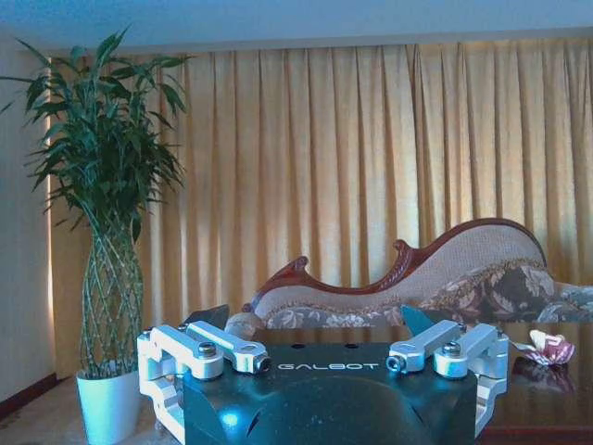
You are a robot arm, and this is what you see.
### How far is the curtains @ (371, 158) from me, looking through this camera, in feet? Roughly is fine. Just the number.
8

### If I'm looking through this camera, how far away is the spot at pixel (522, 162), in feet? Roughly is fine. Just the number.
9

### Distance from the curtains @ (371, 158) to the spot at pixel (511, 162), in feet? Roughly is fine. Just the number.
3

### How far is it from the spot at pixel (205, 179) over to the spot at pixel (60, 233), in feet? Roughly is fine. Just the number.
4

### I'd like to know the distance between the spot at pixel (286, 171) and the spot at pixel (401, 269). Report lengths in feet. Roughly is fine. Just the number.
4

### What's the distance from my viewpoint to the spot at pixel (401, 269), in feet? Roughly is fine. Just the number.
7

### Is the spot at pixel (298, 66) less than 12 feet from the camera? Return a boolean.
True

### How far off is the spot at pixel (205, 179) from whoever took this picture, in feet? Roughly is fine. Just the number.
9

